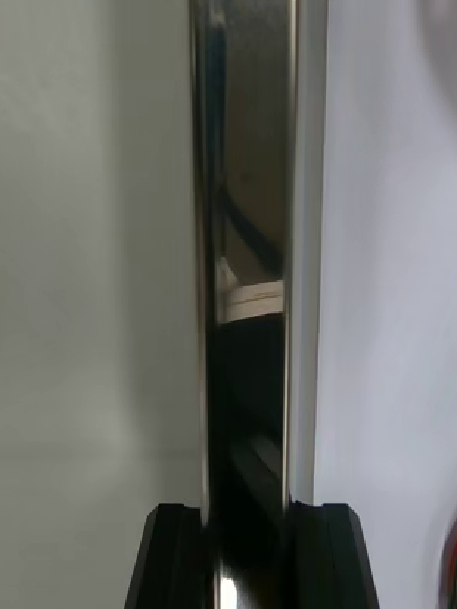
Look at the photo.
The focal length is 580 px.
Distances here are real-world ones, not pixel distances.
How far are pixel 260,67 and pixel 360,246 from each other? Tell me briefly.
6.9 cm

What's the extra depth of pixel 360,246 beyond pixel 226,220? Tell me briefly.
Around 5.6 cm, I think.

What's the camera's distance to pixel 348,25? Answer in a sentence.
It's about 10.9 cm away.

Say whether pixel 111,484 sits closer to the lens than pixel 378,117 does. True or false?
false

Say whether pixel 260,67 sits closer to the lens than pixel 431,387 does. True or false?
true

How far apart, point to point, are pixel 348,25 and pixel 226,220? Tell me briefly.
Best guess: 6.5 cm.

